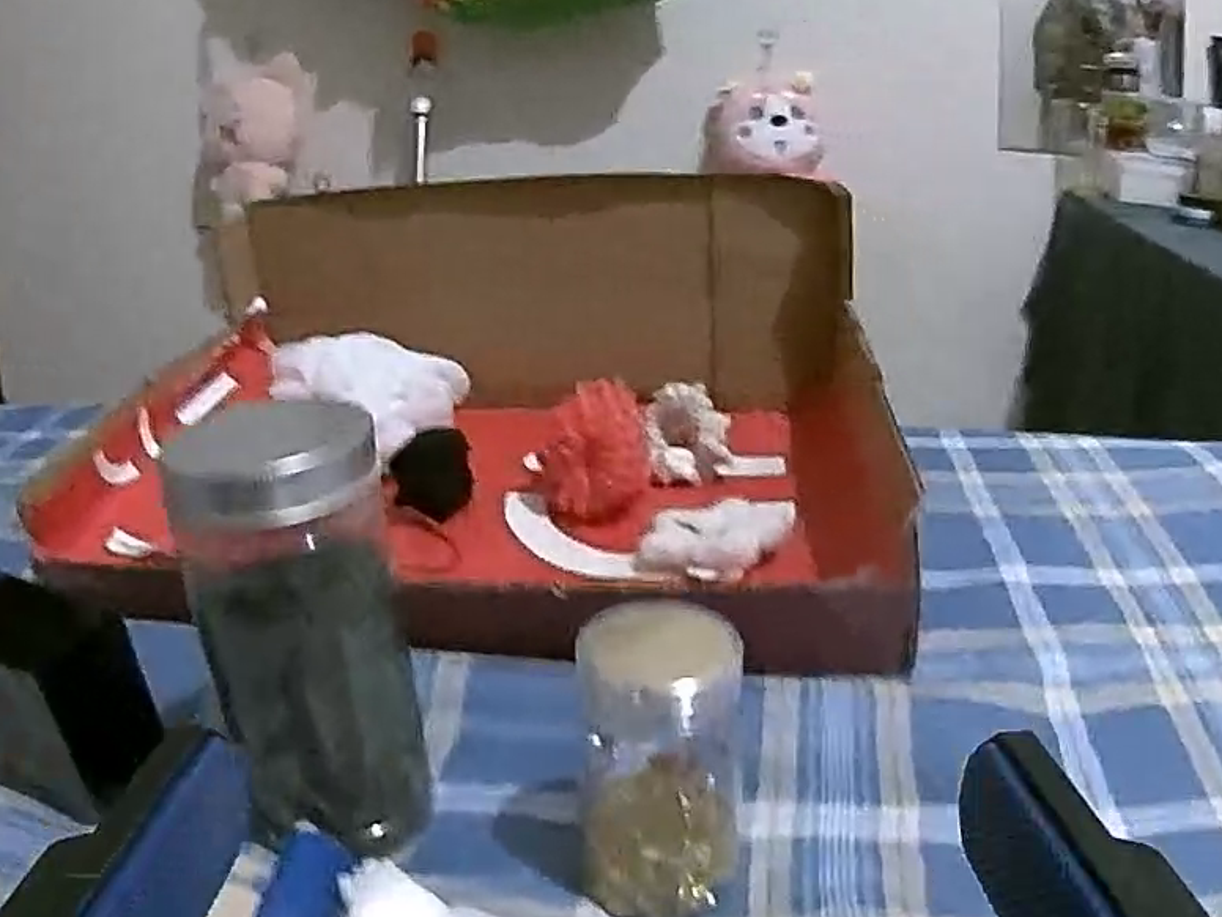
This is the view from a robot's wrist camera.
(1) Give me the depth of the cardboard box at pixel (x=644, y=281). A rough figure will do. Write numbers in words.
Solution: five hundred forty-seven millimetres
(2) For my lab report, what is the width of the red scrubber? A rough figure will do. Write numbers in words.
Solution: forty-seven millimetres
